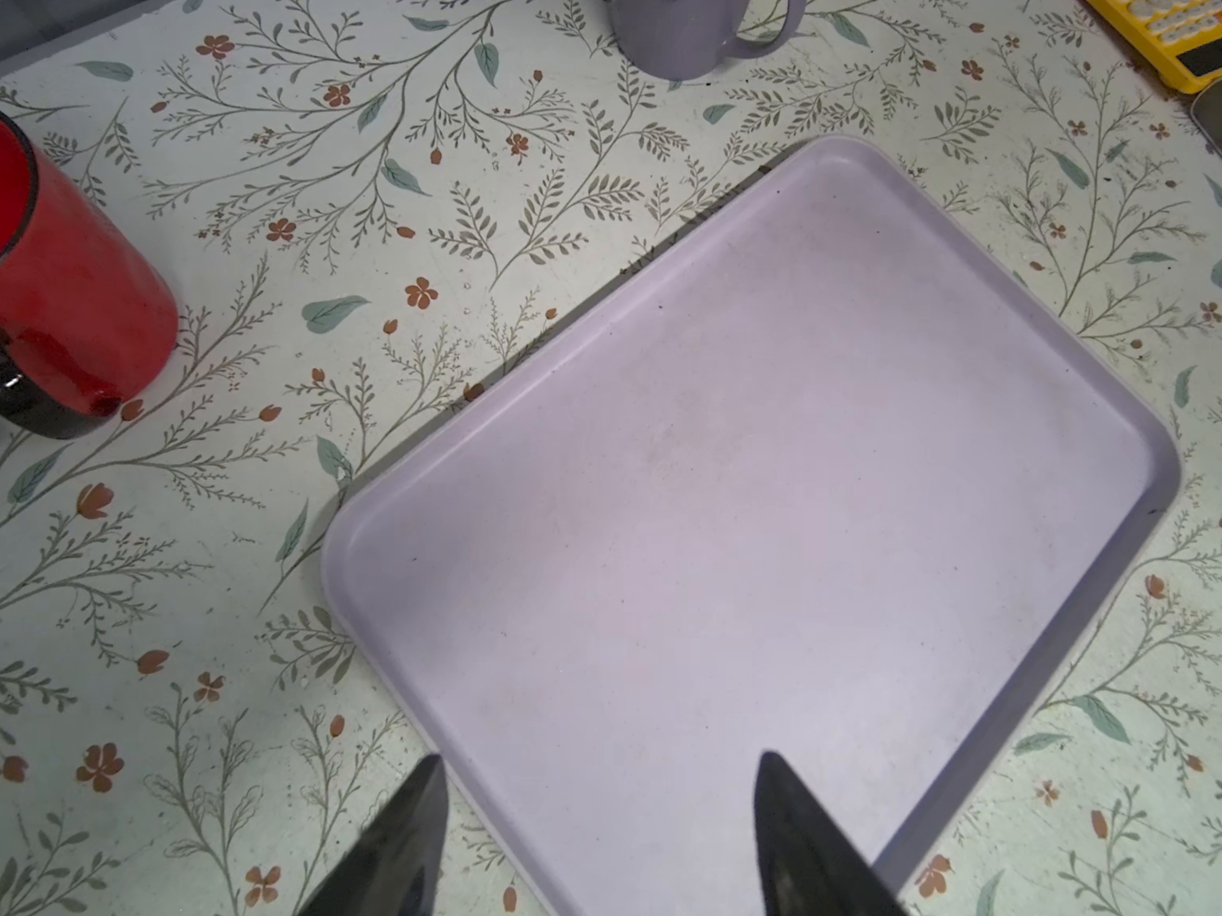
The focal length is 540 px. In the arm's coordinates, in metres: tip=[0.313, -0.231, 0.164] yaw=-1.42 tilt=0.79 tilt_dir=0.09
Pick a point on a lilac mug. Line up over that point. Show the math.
Lilac mug: at (675, 37)
Spot straight below the gripper: (571, 717)
Error right in the image ≈ 0.056 m
Error up in the image ≈ 0.353 m
Image right, in the arm's axes = (cos(yaw), sin(yaw)) = (cos(-1.42), sin(-1.42)) = (0.150, -0.989)
Image up, in the arm's axes = (-sin(yaw), cos(yaw)) = (0.989, 0.150)
Move = error right × image right + error up × image up = 0.056 × (0.150, -0.989) + 0.353 × (0.989, 0.150) = (0.358, -0.002) m
Target = tip + move = (0.313, -0.231) + (0.358, -0.002) = (0.671, -0.233) m
Distance to move = √(0.358² + (-0.002)²) = 0.358 m
Lined up before the move (within 0.02 m)? 0.358 ≥ 0.02, so no
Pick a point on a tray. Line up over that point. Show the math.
Tray: at (787, 520)
Spot straight below the gripper: (571, 717)
Error right in the image ≈ 0.106 m
Error up in the image ≈ 0.084 m
Image right, in the arm's axes = (cos(yaw), sin(yaw)) = (cos(-1.42), sin(-1.42)) = (0.150, -0.989)
Image up, in the arm's axes = (-sin(yaw), cos(yaw)) = (0.989, 0.150)
Move = error right × image right + error up × image up = 0.106 × (0.150, -0.989) + 0.084 × (0.989, 0.150) = (0.099, -0.092) m
Target = tip + move = (0.313, -0.231) + (0.099, -0.092) = (0.412, -0.323) m
Distance to move = √(0.099² + (-0.092)²) = 0.135 m
Lined up before the move (within 0.02 m)? 0.135 ≥ 0.02, so no
